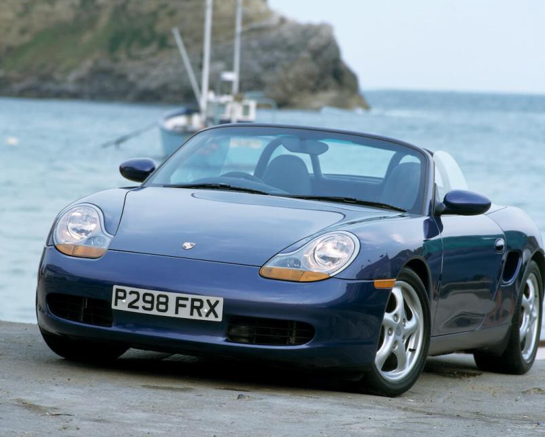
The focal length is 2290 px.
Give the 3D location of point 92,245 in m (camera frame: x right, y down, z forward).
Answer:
(-0.78, 0.11, 9.87)

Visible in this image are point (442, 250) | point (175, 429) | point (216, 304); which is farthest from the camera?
point (442, 250)

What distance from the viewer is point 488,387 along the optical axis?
1224 cm

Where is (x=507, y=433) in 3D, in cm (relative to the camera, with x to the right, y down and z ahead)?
(87, 80, 849)

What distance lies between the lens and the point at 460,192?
11396 millimetres

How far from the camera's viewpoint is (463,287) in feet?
38.2

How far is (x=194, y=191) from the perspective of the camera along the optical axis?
36.4ft

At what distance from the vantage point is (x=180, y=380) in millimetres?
9958

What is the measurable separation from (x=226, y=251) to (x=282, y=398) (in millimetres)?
727

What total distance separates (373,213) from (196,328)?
1561mm

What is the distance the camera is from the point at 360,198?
11243 mm

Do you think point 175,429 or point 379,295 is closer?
point 175,429

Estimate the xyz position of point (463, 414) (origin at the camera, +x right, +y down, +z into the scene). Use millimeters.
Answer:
(799, 825, 9626)

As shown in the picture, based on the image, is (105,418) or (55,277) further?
(55,277)

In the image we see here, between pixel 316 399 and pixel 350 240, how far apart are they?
0.77 meters

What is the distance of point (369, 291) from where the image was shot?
31.6 feet

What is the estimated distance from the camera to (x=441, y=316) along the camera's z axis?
1117 centimetres

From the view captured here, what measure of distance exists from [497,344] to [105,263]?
402cm

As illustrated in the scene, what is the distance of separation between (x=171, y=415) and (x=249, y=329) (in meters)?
1.56

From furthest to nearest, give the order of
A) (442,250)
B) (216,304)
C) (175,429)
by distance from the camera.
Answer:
1. (442,250)
2. (216,304)
3. (175,429)

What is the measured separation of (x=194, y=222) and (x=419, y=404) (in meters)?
1.27

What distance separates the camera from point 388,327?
10.1 meters

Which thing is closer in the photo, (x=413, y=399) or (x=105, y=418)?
(x=105, y=418)
